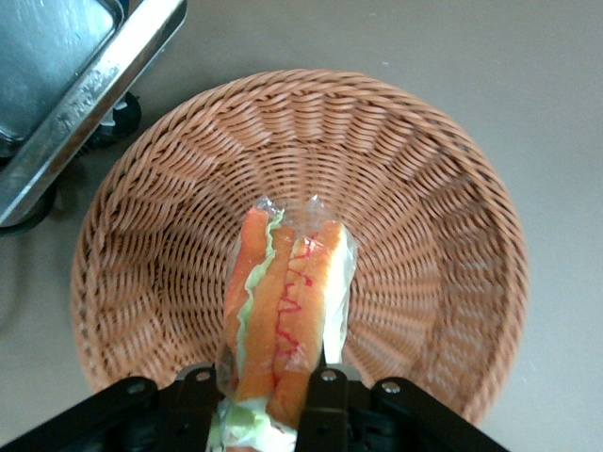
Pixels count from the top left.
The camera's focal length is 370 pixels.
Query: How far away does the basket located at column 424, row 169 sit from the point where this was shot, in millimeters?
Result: Approximately 253 mm.
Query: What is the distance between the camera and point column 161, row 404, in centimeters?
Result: Roughly 11.0 cm.
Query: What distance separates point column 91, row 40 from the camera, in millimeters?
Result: Close to 213 mm.
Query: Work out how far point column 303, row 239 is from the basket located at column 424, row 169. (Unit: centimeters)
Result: I'd say 12.4 cm.
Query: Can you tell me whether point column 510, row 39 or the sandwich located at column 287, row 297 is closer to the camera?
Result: It looks like the sandwich located at column 287, row 297 is nearer.
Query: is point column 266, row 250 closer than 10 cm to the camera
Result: no
